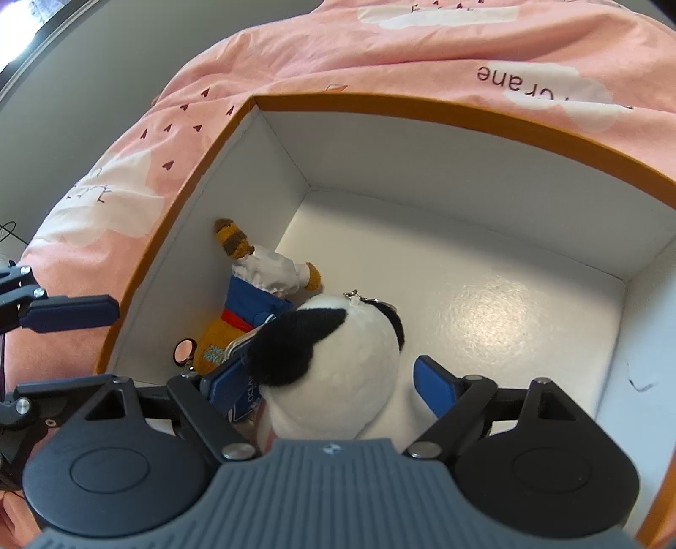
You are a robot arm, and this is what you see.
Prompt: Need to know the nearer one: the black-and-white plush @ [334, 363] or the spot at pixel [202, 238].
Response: The black-and-white plush @ [334, 363].

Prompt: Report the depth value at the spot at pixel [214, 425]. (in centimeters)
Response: Roughly 6.8 cm.

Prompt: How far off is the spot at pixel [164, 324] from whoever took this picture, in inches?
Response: Roughly 7.4 in.

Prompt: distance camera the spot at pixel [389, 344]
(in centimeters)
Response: Roughly 14.3 cm.

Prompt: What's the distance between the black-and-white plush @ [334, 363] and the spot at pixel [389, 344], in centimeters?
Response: Roughly 3.1 cm.

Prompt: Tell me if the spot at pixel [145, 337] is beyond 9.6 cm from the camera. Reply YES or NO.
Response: YES.

